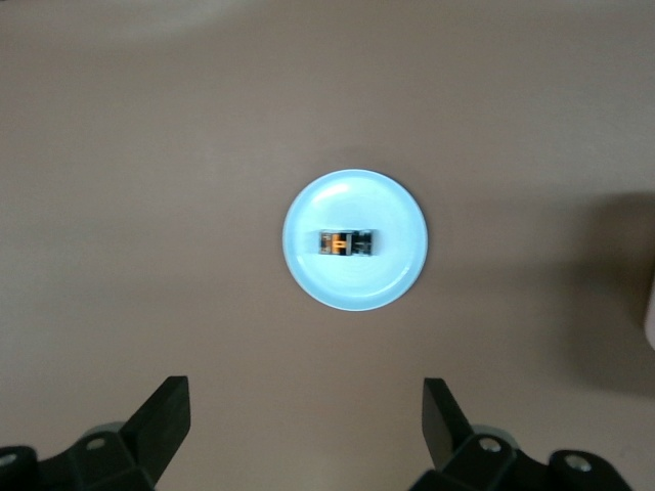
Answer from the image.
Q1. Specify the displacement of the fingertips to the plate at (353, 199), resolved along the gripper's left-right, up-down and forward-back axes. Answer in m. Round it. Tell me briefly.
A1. You'd move 0.04 m right, 0.10 m up and 0.36 m forward.

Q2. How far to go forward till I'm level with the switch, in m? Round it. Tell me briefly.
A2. Still 0.34 m.

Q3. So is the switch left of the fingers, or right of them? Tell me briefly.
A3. I'm going with right.

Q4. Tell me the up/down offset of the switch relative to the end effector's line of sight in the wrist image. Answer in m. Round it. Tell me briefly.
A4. Moving 0.04 m up aligns it.

